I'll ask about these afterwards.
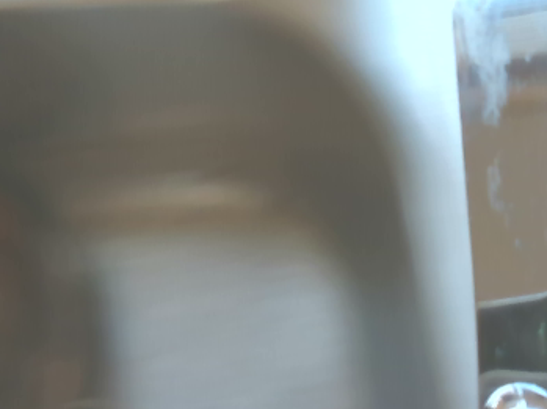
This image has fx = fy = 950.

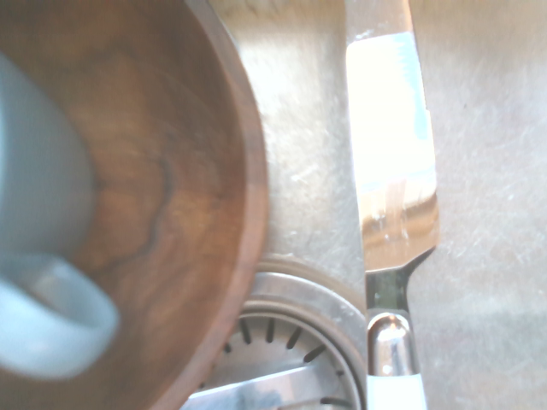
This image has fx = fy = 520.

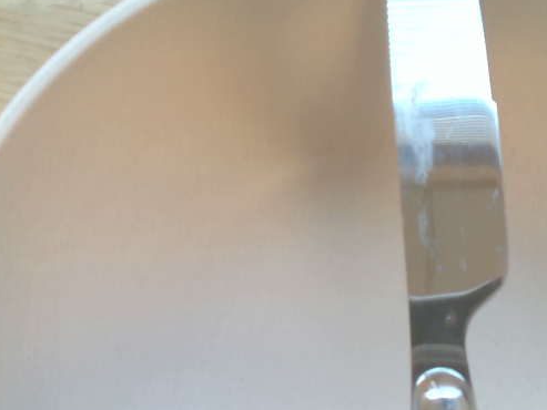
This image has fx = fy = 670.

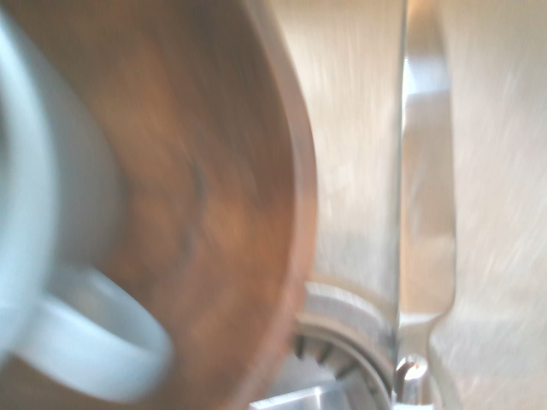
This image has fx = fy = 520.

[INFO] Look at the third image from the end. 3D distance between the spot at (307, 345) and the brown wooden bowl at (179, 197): 72 mm
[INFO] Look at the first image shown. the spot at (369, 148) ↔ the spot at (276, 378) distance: 128 mm
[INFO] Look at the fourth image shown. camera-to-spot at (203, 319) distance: 169 mm
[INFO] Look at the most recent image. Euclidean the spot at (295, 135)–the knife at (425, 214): 74 mm
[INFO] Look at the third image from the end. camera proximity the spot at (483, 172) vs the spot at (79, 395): the spot at (79, 395)
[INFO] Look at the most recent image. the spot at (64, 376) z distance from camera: 100 mm
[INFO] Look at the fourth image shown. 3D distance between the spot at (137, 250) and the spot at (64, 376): 78 mm
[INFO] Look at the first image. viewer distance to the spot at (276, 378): 493 mm
